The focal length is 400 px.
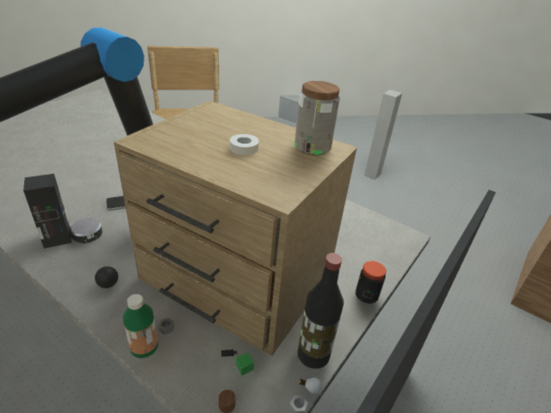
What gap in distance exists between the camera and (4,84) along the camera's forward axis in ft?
2.458

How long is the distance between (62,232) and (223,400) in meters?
0.684

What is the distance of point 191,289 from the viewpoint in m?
0.931

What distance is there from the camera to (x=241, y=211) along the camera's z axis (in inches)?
27.96

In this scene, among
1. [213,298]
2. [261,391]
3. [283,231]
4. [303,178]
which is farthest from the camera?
[213,298]

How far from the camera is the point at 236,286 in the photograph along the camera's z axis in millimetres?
829

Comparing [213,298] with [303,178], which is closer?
[303,178]

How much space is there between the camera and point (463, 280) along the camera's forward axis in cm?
214.0

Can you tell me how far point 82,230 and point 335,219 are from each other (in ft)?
2.419

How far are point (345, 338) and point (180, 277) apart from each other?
423 mm

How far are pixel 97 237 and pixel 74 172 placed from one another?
1.393ft

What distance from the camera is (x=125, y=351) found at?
88.8cm

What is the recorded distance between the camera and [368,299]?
3.406 feet

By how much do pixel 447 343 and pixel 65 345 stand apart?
1.668 m

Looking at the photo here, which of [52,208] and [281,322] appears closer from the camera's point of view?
[281,322]

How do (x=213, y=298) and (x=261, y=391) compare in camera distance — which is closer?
(x=261, y=391)

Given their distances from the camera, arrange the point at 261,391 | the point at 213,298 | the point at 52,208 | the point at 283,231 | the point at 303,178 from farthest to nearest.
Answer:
the point at 52,208 → the point at 213,298 → the point at 261,391 → the point at 303,178 → the point at 283,231

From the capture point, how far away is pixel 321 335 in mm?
816

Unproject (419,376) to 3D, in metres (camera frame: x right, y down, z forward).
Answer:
(0.603, 0.712, 1.658)

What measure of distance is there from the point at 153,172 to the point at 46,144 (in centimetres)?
109.4

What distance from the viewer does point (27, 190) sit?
1.022 metres

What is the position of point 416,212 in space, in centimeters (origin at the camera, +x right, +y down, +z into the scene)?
(93.5, 4.3, 263.2)

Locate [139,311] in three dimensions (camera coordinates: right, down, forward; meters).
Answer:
(-0.280, 0.215, 0.813)
